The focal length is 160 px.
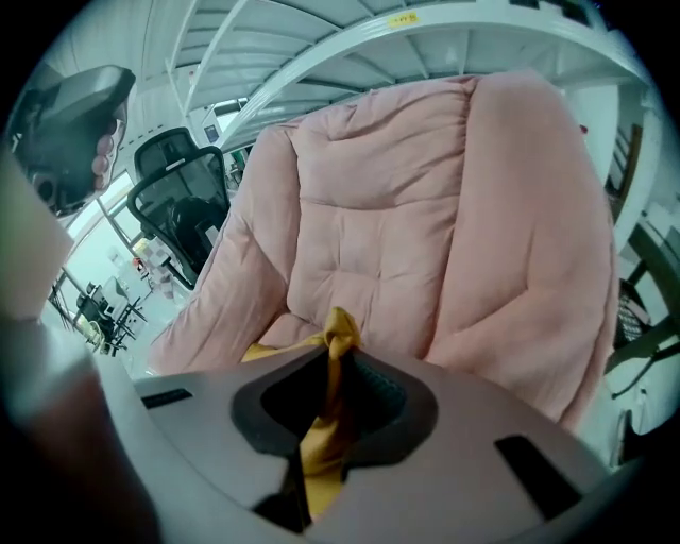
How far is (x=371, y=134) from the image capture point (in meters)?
0.222

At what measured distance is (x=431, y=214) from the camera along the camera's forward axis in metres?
0.221

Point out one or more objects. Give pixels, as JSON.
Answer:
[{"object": "pillow", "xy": [319, 445]}]

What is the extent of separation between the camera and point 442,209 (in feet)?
0.694

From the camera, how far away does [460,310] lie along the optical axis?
0.177m

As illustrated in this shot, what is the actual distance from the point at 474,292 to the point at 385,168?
22.8 centimetres

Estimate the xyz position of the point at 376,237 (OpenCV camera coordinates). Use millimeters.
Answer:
(67, -60, 298)

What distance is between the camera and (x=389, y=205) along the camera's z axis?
0.274m

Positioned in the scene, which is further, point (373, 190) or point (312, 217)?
point (312, 217)

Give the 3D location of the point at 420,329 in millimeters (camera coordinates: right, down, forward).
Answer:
(127, 99, 236)

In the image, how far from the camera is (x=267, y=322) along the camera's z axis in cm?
37.6

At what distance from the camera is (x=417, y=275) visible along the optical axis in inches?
9.49

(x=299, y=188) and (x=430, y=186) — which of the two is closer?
(x=430, y=186)

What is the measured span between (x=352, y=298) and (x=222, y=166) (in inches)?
37.56

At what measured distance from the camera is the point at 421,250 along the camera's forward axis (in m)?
0.236

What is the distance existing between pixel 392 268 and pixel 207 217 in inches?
35.77

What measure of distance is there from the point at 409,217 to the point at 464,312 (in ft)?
0.545
